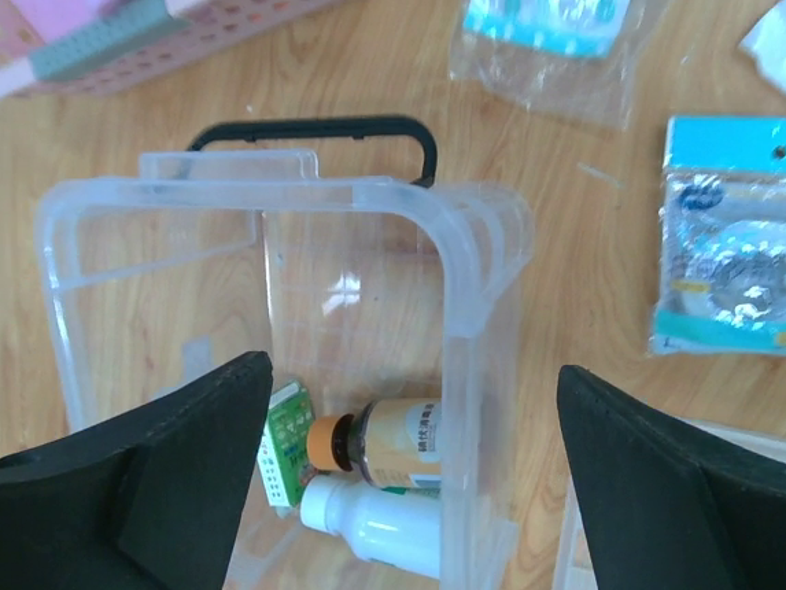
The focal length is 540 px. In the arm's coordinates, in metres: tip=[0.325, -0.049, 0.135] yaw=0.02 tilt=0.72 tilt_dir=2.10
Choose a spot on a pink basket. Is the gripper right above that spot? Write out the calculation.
Pink basket: at (246, 14)
Spot straight below the gripper: (515, 284)
Offset right in the picture ≈ -0.124 m
Offset up in the picture ≈ 0.120 m
Picture right, in the arm's axes = (cos(yaw), sin(yaw)) = (cos(0.02), sin(0.02)) = (1.000, 0.020)
Picture up, in the arm's axes = (-sin(yaw), cos(yaw)) = (-0.020, 1.000)
Move = offset right · picture right + offset up · picture up = -0.124 · (1.000, 0.020) + 0.120 · (-0.020, 1.000) = (-0.126, 0.118) m
New position = tip + move = (0.325, -0.049) + (-0.126, 0.118) = (0.199, 0.069) m
Length of the move = √((-0.126)² + 0.118²) = 0.173 m
Lined up (within 0.02 m)? 0.173 ≥ 0.02, so no
